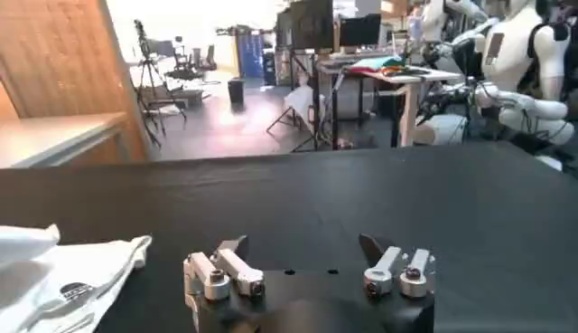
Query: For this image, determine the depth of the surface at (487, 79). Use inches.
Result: 69.6 inches
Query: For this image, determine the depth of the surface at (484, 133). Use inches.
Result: 115.9 inches
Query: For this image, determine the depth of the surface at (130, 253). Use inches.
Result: 13.3 inches
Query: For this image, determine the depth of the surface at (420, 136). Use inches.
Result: 110.4 inches
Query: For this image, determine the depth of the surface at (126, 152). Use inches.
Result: 50.0 inches
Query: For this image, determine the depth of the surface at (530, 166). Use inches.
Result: 21.1 inches
